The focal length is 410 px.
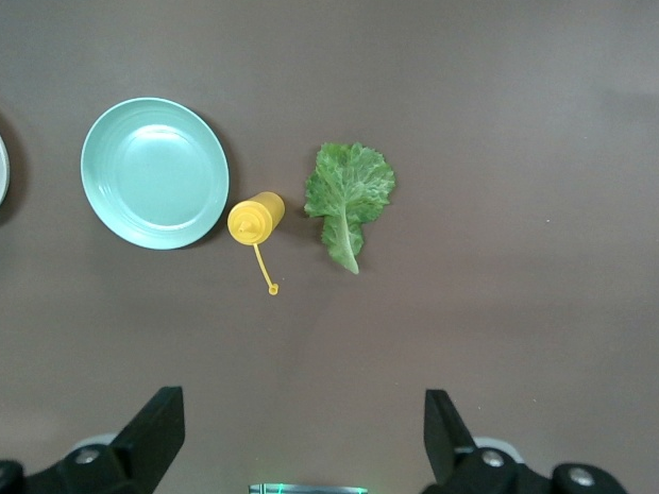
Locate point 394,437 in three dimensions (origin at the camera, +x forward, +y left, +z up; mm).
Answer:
(649, -104, -303)

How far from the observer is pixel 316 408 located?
0.643 metres

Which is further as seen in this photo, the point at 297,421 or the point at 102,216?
the point at 297,421

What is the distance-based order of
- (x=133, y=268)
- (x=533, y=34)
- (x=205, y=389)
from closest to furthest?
(x=533, y=34)
(x=133, y=268)
(x=205, y=389)

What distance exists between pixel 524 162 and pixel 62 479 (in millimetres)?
579

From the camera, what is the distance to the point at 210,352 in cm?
62.8

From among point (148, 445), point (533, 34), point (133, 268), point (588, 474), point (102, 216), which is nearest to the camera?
point (588, 474)

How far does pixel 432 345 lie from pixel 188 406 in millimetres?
393

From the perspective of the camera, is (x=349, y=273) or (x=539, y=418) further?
(x=539, y=418)

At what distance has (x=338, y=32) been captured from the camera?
1.707ft

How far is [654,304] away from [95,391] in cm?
85.8

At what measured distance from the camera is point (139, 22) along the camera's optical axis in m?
0.528

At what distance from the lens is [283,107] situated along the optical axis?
544mm

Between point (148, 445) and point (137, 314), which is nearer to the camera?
point (148, 445)

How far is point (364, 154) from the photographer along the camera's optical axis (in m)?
0.547

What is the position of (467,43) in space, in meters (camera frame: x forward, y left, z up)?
(0.516, -0.174, 0.259)

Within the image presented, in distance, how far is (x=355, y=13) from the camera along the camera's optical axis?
0.514 metres

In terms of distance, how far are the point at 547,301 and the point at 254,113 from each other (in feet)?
1.610

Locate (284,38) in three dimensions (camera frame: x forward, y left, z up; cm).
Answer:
(52.5, 5.8, 26.6)

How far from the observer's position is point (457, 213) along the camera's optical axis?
1.857ft

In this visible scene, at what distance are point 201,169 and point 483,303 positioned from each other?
0.440 meters

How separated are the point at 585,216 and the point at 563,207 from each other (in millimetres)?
33

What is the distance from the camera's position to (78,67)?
0.544m
